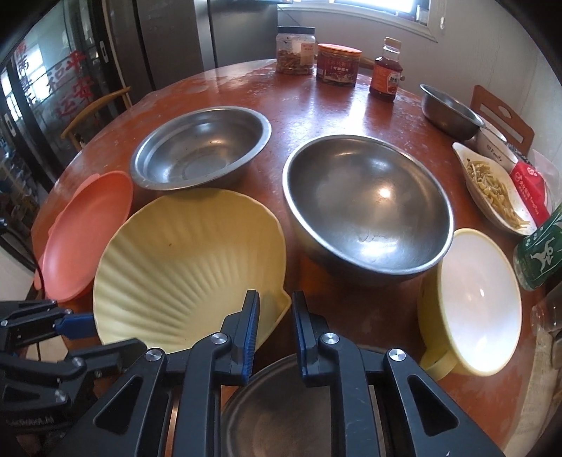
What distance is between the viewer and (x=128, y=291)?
0.438 ft

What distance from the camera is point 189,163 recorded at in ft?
0.741

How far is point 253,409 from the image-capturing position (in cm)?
10.0

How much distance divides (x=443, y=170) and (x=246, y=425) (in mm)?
363

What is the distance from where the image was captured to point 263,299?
0.448 ft

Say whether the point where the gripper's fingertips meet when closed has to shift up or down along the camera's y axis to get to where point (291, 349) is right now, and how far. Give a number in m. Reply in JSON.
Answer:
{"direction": "down", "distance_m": 0.036}

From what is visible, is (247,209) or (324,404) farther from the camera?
(247,209)

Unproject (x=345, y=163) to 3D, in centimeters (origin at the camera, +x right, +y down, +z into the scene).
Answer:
(5.3, -5.9, 15.4)

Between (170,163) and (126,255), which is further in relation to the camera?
(170,163)

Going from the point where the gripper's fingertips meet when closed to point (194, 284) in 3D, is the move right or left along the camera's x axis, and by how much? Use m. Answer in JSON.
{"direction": "left", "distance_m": 0.062}

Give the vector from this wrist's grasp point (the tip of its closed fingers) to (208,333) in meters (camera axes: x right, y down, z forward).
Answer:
(-0.047, 0.026, 0.001)

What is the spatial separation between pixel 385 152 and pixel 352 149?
28 millimetres

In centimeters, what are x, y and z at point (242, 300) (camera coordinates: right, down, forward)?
(-2.4, 4.1, 14.3)

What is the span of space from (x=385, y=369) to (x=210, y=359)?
0.213 feet

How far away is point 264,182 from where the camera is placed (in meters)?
0.208

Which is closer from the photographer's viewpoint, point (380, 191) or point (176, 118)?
point (380, 191)

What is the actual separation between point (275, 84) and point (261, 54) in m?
0.900

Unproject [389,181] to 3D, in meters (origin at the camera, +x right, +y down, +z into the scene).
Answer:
(0.087, -0.045, 0.148)

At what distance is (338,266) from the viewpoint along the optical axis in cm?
10.5

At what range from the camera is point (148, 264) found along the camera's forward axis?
0.148 metres

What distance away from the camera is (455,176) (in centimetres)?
22.5

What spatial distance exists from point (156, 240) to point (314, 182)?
0.132 meters

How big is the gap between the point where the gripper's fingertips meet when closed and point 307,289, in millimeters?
30

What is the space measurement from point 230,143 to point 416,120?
1.184 feet

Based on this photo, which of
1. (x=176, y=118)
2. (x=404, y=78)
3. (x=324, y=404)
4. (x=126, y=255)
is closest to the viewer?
(x=324, y=404)

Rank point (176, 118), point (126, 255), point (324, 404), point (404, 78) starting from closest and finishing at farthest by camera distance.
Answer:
1. point (324, 404)
2. point (126, 255)
3. point (176, 118)
4. point (404, 78)

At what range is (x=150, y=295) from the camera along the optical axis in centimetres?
13.9
